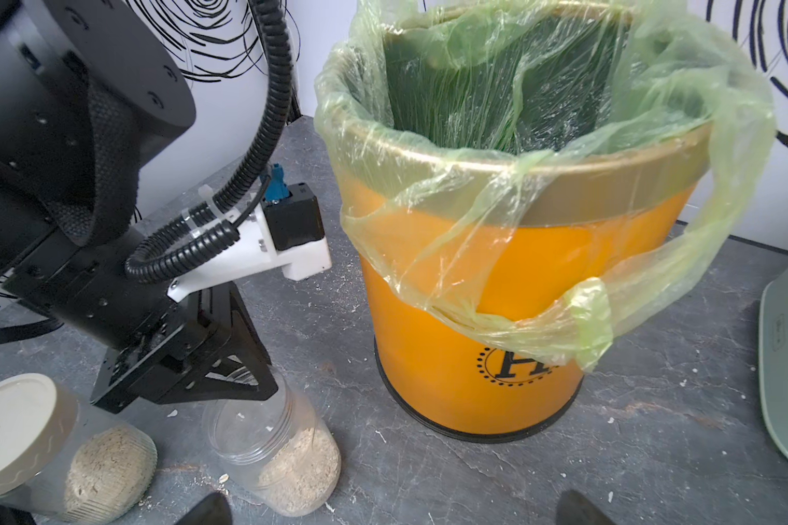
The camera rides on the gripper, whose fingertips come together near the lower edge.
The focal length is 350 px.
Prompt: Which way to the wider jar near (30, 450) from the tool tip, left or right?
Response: Left

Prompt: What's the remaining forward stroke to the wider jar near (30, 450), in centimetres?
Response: Around 10.7 centimetres

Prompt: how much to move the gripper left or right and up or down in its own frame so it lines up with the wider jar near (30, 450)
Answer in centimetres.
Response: Left by 25.1 centimetres, down by 9.8 centimetres

